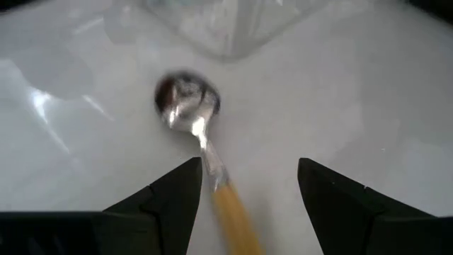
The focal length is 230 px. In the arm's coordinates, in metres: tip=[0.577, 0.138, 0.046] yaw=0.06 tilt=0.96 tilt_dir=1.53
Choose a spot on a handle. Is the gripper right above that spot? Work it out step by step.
Handle: pixel (231, 213)
Where the gripper would land: (237, 192)
Error right in the picture ≈ -0.004 m
Error up in the picture ≈ -0.013 m
Picture right, in the arm's axes = (cos(yaw), sin(yaw)) = (cos(0.06), sin(0.06)) = (0.998, 0.060)
Picture up, in the arm's axes = (-sin(yaw), cos(yaw)) = (-0.060, 0.998)
Move = error right * picture right + error up * picture up = -0.004 * (0.998, 0.060) + (-0.013) * (-0.060, 0.998) = (-0.003, -0.013) m
New position = tip + move = (0.577, 0.138) + (-0.003, -0.013) = (0.574, 0.125) m
Distance to move = sqrt((-0.003)^2 + (-0.013)^2) = 0.013 m
Lined up (within 0.02 m)? 0.013 < 0.02, so yes
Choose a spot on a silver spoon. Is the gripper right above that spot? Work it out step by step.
Silver spoon: pixel (186, 95)
Where the gripper would land: (237, 192)
Error right in the picture ≈ -0.037 m
Error up in the picture ≈ 0.061 m
Picture right, in the arm's axes = (cos(yaw), sin(yaw)) = (cos(0.06), sin(0.06)) = (0.998, 0.060)
Picture up, in the arm's axes = (-sin(yaw), cos(yaw)) = (-0.060, 0.998)
Move = error right * picture right + error up * picture up = -0.037 * (0.998, 0.060) + 0.061 * (-0.060, 0.998) = (-0.041, 0.059) m
New position = tip + move = (0.577, 0.138) + (-0.041, 0.059) = (0.536, 0.197) m
Distance to move = sqrt((-0.041)^2 + 0.059^2) = 0.072 m
Lined up (within 0.02 m)? 0.072 >= 0.02, so no
